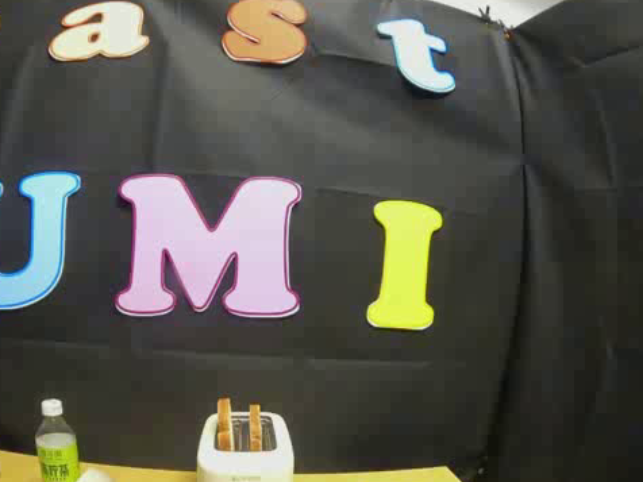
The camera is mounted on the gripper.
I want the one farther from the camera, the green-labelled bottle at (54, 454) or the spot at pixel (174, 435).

the spot at pixel (174, 435)

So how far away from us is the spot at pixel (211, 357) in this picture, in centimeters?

76.4 cm

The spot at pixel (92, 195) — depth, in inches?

29.9 in

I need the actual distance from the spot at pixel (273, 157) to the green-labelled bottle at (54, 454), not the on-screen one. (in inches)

28.5 in

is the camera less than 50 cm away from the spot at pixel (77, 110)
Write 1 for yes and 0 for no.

0

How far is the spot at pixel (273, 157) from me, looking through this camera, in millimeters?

884 mm

